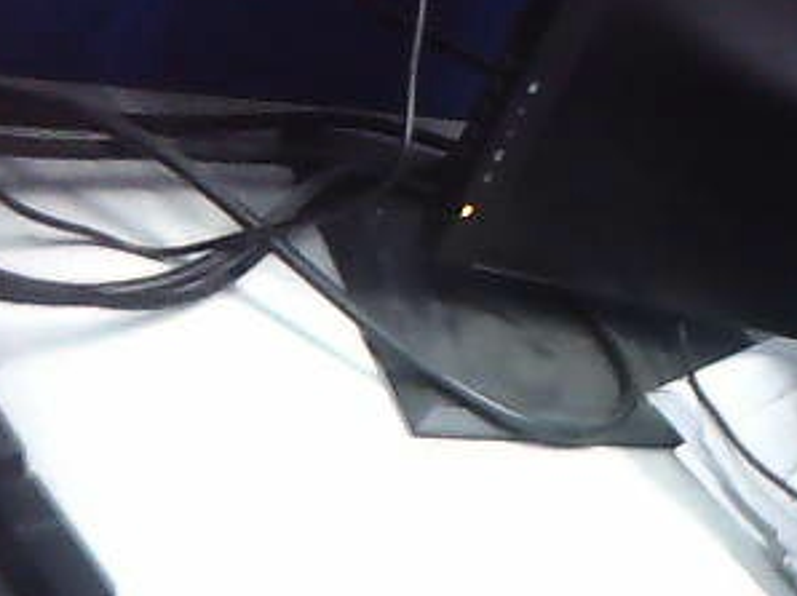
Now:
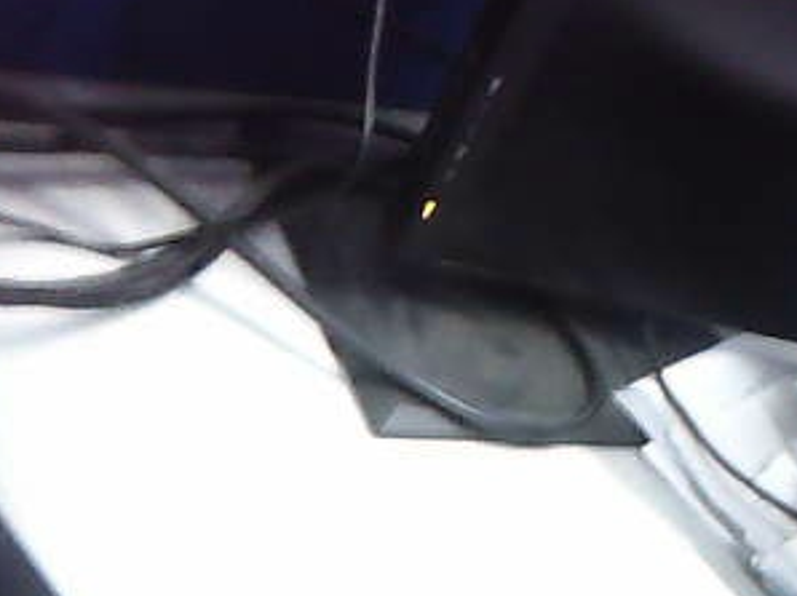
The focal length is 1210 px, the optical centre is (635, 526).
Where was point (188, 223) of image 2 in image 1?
[231, 227]
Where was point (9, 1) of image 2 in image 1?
[58, 9]
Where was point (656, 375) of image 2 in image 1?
[689, 377]
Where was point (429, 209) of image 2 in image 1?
[467, 213]
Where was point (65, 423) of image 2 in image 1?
[113, 421]
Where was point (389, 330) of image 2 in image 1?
[426, 332]
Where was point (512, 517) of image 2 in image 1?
[546, 516]
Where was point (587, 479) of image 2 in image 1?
[619, 479]
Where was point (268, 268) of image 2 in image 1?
[309, 271]
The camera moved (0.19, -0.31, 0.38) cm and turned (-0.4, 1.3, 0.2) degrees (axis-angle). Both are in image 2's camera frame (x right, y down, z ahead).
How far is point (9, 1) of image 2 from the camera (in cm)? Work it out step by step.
Same point in image 1: (58, 9)
Lens distortion: small
With the camera's turn undone = (58, 9) rotated by (0.4, -1.3, -0.2) degrees = (20, -5)
Shift in x = 20 − 9 = 11 px
Pixels from centre = 20 − 635 = -615 px
Depth = (focal length × move right − pixels from centre × move ahead) / shift = (1210 × 0.19 − (-615) × 0.38) / 11 = (229.9 − (-233.7)) / 11 = 463.6 / 11 = 42.1 cm
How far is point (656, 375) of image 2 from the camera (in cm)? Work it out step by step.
Same point in image 1: (689, 377)
Lens distortion: small
With the camera's turn undone = (689, 377) rotated by (0.4, -1.3, -0.2) degrees = (661, 368)
Shift in y = 368 − 375 = -7 px, too small to triangulate
Depth ≈ 52.9 cm
